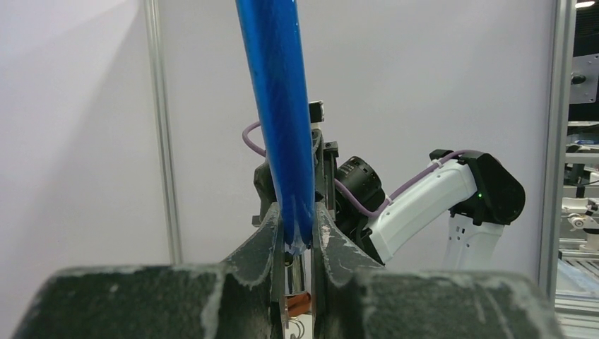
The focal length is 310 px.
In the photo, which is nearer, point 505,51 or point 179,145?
point 505,51

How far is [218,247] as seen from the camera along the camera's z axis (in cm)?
96.8

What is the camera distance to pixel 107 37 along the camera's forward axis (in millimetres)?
770

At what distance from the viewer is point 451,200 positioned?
1.401 feet

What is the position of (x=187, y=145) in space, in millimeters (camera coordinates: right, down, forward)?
(-356, -75, 926)

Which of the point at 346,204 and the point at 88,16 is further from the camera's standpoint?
the point at 88,16

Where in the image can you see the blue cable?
[279,106]

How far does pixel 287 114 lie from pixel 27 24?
803 mm

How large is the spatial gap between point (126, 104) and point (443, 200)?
819 mm

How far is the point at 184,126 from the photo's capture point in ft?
3.016

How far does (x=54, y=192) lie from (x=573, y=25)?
1.165m

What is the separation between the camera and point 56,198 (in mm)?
652

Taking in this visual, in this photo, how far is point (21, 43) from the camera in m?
0.595

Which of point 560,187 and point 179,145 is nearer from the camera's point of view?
point 560,187

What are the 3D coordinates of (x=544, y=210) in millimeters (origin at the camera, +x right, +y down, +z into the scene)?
(560, 94, 703)

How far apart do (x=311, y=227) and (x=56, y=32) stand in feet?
2.716

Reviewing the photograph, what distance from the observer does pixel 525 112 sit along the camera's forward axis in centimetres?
69.2

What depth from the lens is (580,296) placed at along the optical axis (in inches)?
32.01
